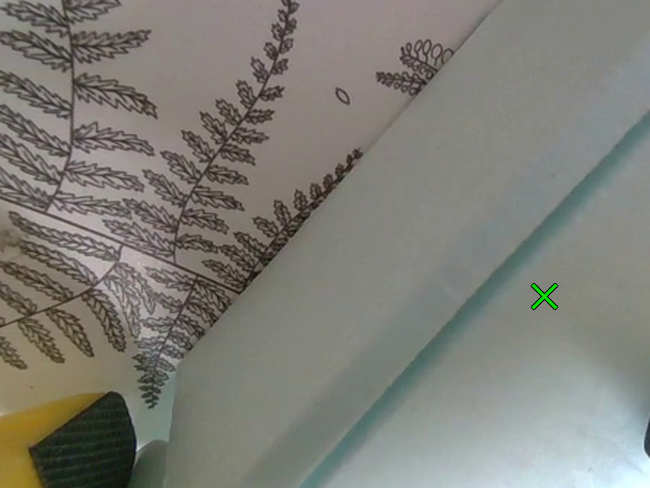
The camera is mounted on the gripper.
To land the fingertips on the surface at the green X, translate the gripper 2 cm right, 3 cm up and 1 cm back.
